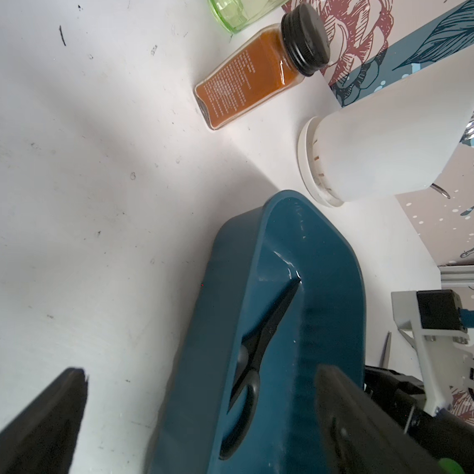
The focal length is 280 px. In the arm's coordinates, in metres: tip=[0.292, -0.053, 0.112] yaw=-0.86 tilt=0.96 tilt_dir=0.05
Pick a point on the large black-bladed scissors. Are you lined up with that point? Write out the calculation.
Large black-bladed scissors: at (255, 343)
Where the gripper would land if lowered vertically: (92, 340)
Offset right in the picture ≈ 0.137 m
Offset up in the picture ≈ -0.015 m
Picture right, in the arm's axes = (cos(yaw), sin(yaw)) = (cos(-0.86), sin(-0.86)) = (0.652, -0.758)
Picture up, in the arm's axes = (-sin(yaw), cos(yaw)) = (0.758, 0.652)
Move = offset right × picture right + offset up × picture up = 0.137 × (0.652, -0.758) + (-0.015) × (0.758, 0.652) = (0.078, -0.114) m
Target = tip + move = (0.292, -0.053) + (0.078, -0.114) = (0.370, -0.167) m
Length of the move = √(0.078² + (-0.114)²) = 0.138 m
Lined up (within 0.02 m)? 0.138 ≥ 0.02, so no
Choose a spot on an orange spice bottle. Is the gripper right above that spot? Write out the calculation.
Orange spice bottle: at (285, 52)
Where the gripper would land if lowered vertically: (92, 340)
Offset right in the picture ≈ 0.085 m
Offset up in the picture ≈ 0.178 m
Picture right, in the arm's axes = (cos(yaw), sin(yaw)) = (cos(-0.86), sin(-0.86)) = (0.652, -0.758)
Picture up, in the arm's axes = (-sin(yaw), cos(yaw)) = (0.758, 0.652)
Move = offset right × picture right + offset up × picture up = 0.085 × (0.652, -0.758) + 0.178 × (0.758, 0.652) = (0.190, 0.052) m
Target = tip + move = (0.292, -0.053) + (0.190, 0.052) = (0.482, -0.001) m
Length of the move = √(0.190² + 0.052²) = 0.197 m
Lined up (within 0.02 m)? 0.197 ≥ 0.02, so no
